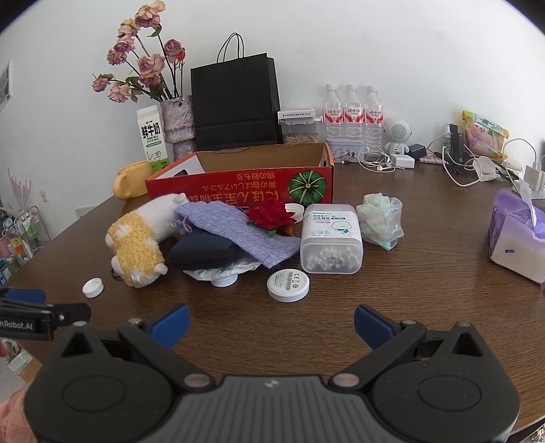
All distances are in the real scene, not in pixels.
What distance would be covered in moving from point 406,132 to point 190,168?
1.999 ft

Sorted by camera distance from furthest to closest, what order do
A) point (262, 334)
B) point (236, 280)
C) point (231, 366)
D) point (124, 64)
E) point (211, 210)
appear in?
point (124, 64) > point (211, 210) > point (236, 280) > point (262, 334) > point (231, 366)

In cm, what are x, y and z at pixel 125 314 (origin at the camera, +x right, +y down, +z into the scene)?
(-15.6, 7.2, 22.9)

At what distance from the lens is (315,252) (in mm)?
247

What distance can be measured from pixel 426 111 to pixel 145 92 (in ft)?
2.947

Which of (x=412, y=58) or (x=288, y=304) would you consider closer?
(x=288, y=304)

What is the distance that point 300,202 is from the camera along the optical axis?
1.285 ft

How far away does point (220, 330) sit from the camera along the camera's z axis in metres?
0.210

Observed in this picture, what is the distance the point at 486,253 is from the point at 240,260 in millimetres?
325

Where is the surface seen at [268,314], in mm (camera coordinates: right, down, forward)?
(-4, 61, 221)

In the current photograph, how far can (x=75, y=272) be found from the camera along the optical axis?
0.304 m

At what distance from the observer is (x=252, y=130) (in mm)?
669

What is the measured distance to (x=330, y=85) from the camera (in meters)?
0.627

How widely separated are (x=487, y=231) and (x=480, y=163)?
0.352 meters

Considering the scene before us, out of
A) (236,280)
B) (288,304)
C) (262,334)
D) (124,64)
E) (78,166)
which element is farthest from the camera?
(78,166)

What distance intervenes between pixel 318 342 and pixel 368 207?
6.50 inches

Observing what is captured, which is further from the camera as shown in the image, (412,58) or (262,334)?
(412,58)

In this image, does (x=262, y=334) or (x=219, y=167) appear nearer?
(x=262, y=334)

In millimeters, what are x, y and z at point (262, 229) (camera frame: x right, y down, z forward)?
(-14, -20, 316)

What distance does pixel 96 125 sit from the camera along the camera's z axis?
0.849m

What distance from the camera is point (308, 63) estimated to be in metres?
0.622

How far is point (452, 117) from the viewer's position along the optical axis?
0.596m

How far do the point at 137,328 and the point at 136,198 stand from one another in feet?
1.925
